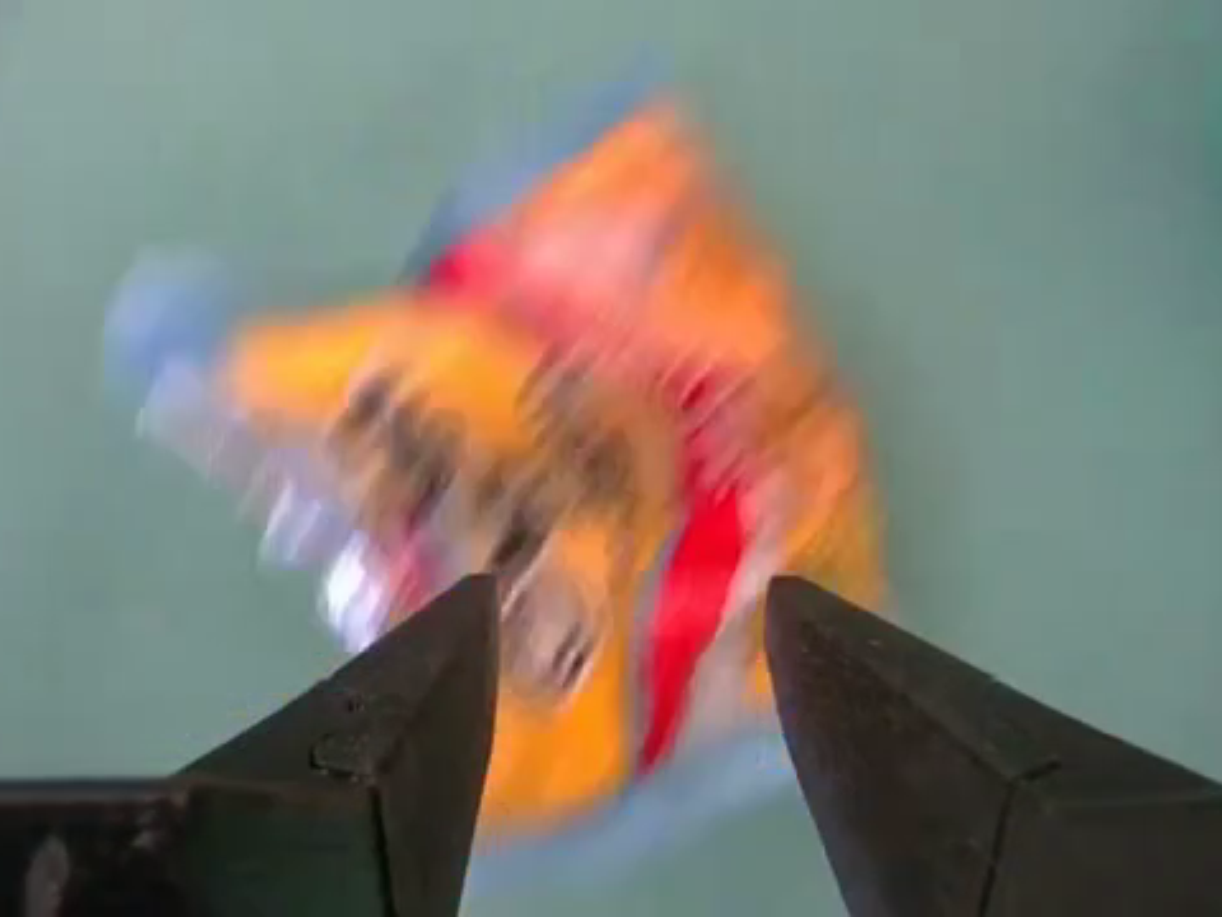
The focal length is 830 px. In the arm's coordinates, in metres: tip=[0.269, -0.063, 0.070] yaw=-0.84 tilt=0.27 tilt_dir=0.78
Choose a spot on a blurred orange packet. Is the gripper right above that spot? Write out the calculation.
Blurred orange packet: at (579, 485)
Going straight down, the gripper lands at: (615, 540)
Error right in the picture ≈ -0.008 m
Error up in the picture ≈ 0.011 m
Picture right, in the arm's axes = (cos(yaw), sin(yaw)) = (cos(-0.84), sin(-0.84)) = (0.667, -0.745)
Picture up, in the arm's axes = (-sin(yaw), cos(yaw)) = (0.745, 0.667)
Move = error right × picture right + error up × picture up = -0.008 × (0.667, -0.745) + 0.011 × (0.745, 0.667) = (0.003, 0.013) m
Target = tip + move = (0.269, -0.063) + (0.003, 0.013) = (0.272, -0.050) m
Distance to move = √(0.003² + 0.013²) = 0.013 m
Lined up (within 0.02 m)? 0.013 < 0.02, so yes
